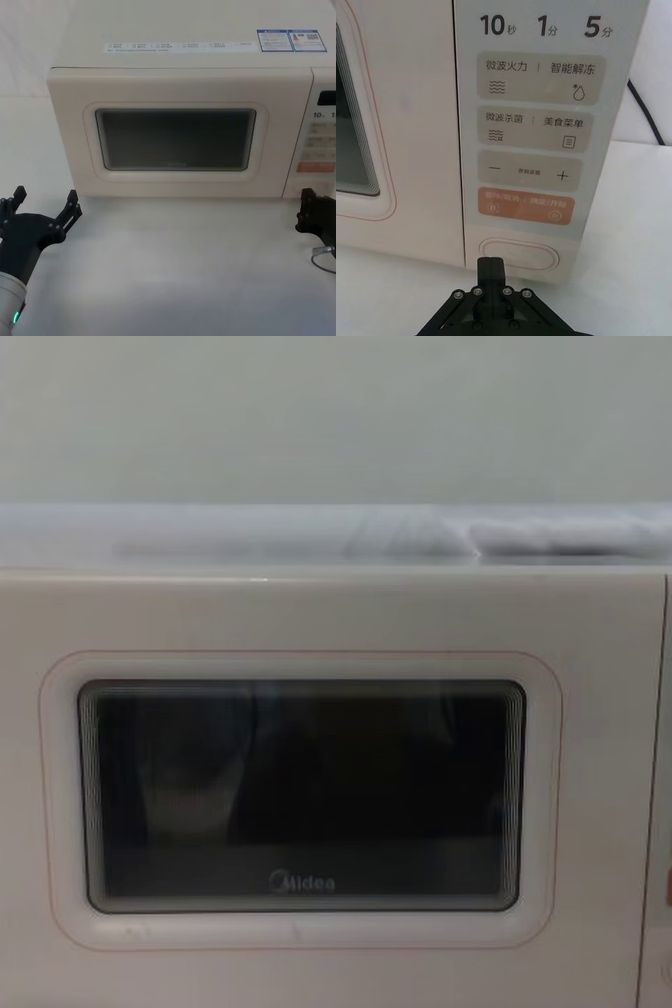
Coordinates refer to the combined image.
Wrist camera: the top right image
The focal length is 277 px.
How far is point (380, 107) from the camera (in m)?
0.157
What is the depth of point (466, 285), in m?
0.226
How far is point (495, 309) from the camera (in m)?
0.137
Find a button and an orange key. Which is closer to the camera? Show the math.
Button: pixel (518, 254), depth ≈ 19.5 cm
Orange key: pixel (524, 205), depth ≈ 16.9 cm
Compare the depths: 16.9 < 19.5
Answer: orange key
